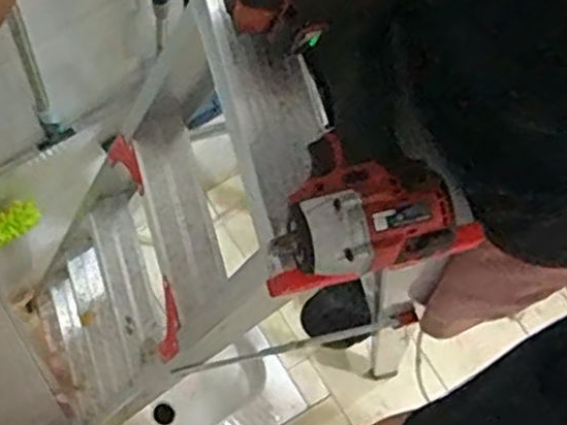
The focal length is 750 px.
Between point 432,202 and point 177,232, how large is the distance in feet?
1.265

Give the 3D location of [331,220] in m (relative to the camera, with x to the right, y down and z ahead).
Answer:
(0.031, 0.006, 0.513)

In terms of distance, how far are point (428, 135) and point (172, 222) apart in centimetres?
36.8

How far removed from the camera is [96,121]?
4.619 feet

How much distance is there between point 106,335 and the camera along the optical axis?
1344 millimetres

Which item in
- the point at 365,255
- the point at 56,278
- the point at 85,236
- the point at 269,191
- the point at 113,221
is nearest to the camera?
the point at 365,255

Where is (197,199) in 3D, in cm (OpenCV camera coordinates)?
(-9.9, -1.4, 85.9)

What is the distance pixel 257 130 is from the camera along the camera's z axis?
0.594 meters

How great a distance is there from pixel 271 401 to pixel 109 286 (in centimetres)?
99.6

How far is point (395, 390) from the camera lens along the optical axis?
190.0cm

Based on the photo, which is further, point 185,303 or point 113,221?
point 113,221

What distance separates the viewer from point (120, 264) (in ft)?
3.670

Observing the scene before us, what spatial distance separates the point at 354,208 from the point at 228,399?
166.1 centimetres

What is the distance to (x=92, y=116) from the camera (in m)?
1.398

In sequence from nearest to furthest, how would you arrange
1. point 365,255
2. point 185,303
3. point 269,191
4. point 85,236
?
point 365,255 → point 269,191 → point 185,303 → point 85,236

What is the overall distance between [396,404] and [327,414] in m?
0.189

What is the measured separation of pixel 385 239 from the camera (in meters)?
0.515

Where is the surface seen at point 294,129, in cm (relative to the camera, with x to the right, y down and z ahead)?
(0.7, -6.2, 59.0)

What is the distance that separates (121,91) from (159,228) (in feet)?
2.075

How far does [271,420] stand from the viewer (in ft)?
6.436

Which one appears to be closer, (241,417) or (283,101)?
(283,101)

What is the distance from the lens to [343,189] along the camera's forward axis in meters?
0.530

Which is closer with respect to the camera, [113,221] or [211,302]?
[211,302]
